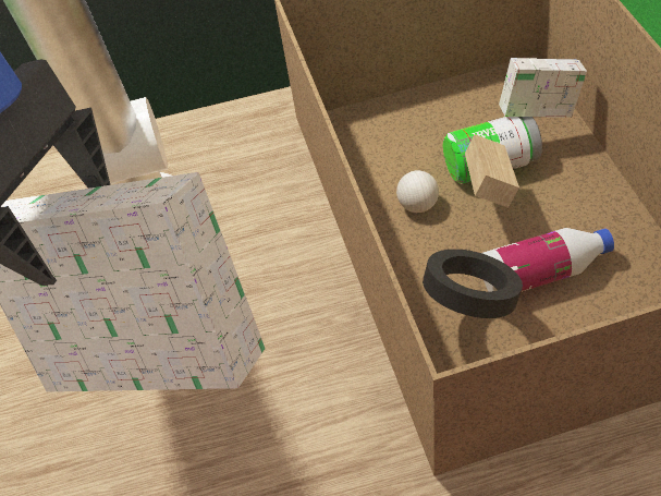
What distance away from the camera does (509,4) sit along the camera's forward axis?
117.9 cm

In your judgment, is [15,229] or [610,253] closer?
[15,229]

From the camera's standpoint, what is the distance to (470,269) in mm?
950

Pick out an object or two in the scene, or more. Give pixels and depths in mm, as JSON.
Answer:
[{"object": "block", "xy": [491, 171], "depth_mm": 963}, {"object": "jar", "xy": [501, 132], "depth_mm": 1075}, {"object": "box", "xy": [129, 290], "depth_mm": 634}, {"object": "bottle", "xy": [552, 255], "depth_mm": 964}]

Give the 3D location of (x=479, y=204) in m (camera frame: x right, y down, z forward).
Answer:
(0.204, -0.060, 1.096)

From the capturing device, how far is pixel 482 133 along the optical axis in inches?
42.36

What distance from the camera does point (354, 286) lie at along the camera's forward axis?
1039 millimetres

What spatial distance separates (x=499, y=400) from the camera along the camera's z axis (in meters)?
0.774

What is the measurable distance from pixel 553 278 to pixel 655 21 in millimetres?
1910

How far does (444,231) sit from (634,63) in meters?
0.316

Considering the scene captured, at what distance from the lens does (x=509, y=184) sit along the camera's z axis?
0.951 metres

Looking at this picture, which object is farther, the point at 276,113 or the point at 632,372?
the point at 276,113

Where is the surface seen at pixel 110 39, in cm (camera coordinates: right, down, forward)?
(-39.0, -36.9, 143.9)

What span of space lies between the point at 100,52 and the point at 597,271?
2.115 feet

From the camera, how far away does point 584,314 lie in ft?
3.196

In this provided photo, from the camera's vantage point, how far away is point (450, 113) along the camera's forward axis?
3.961ft

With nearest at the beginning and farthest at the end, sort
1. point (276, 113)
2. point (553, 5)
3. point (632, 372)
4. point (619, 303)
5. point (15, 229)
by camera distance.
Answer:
point (15, 229) → point (632, 372) → point (619, 303) → point (553, 5) → point (276, 113)

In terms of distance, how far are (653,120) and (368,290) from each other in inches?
16.08
